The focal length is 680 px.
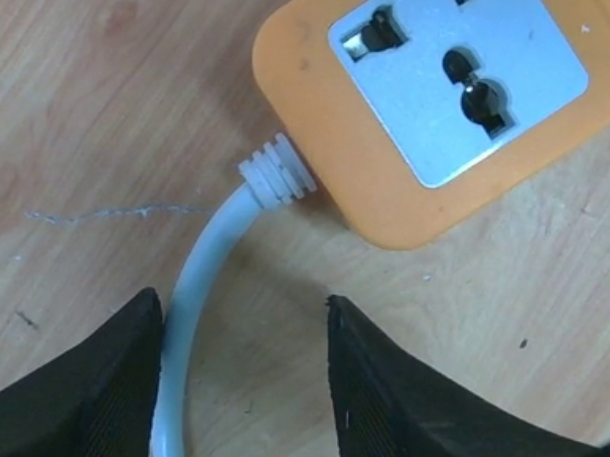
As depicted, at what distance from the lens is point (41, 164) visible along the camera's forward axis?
0.148m

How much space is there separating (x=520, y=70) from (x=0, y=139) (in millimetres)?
109

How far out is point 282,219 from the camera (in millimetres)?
152

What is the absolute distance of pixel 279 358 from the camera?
15.6cm

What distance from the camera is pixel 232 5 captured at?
0.145 m

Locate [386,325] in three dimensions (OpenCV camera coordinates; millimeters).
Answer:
(18, 22, 156)

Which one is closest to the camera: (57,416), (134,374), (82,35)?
(57,416)

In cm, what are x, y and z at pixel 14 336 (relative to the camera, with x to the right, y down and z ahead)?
(-6.7, 2.5, 15.2)

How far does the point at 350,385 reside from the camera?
107 mm

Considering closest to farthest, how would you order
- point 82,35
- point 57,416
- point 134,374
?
point 57,416, point 134,374, point 82,35

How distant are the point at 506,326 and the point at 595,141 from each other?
0.045m

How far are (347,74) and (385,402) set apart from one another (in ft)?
0.190

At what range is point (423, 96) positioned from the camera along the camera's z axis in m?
0.119

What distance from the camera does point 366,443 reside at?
94mm

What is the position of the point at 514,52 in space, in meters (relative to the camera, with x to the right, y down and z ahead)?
(0.035, -0.030, 0.119)

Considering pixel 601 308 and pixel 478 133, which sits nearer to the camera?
pixel 478 133

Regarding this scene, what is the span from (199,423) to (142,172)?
2.33 inches

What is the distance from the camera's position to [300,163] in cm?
13.7

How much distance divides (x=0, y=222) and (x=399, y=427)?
0.357 ft

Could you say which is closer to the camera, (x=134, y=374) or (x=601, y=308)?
(x=134, y=374)

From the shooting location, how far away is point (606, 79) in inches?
4.72

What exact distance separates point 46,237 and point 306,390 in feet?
0.225

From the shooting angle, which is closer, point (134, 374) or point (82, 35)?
point (134, 374)
